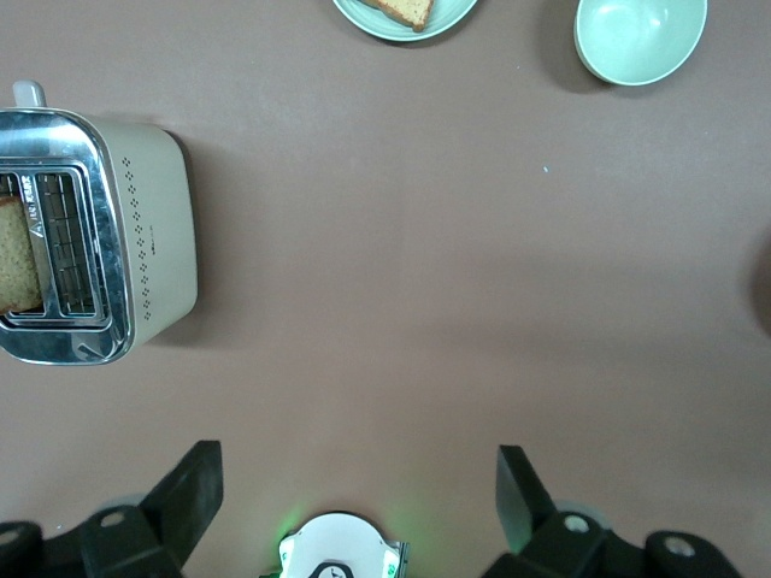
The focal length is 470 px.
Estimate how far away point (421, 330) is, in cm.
63.8
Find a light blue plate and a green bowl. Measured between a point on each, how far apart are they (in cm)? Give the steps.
Light blue plate: pixel (400, 35), depth ≈ 53.6 cm
Green bowl: pixel (633, 42), depth ≈ 52.9 cm
Gap in the image plane ≈ 26.6 cm
Depth gap = 53.6 − 52.9 = 0.7 cm
Straight-line distance = √(gap in the image plane² + depth gap²) = √(26.6² + 0.7²) = 26.6 cm
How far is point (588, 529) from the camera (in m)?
0.10
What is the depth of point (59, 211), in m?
0.44
